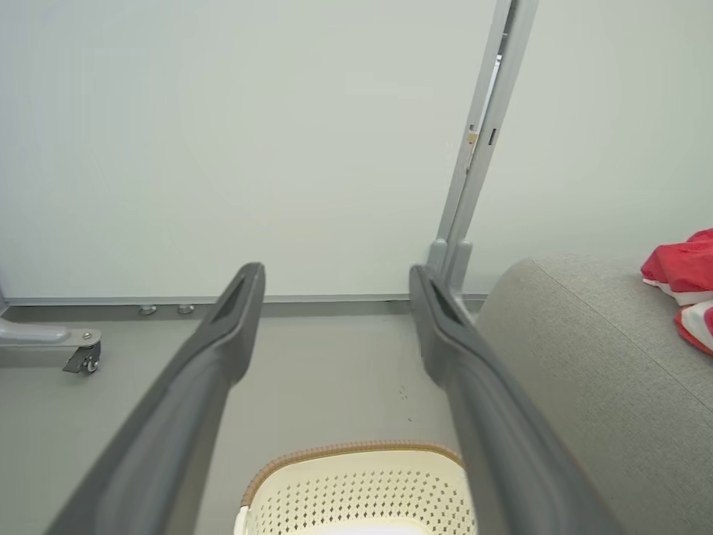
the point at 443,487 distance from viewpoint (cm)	49.4
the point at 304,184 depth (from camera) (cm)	72.2
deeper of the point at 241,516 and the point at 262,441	point at 262,441
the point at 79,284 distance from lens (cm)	70.2
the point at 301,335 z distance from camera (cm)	84.9
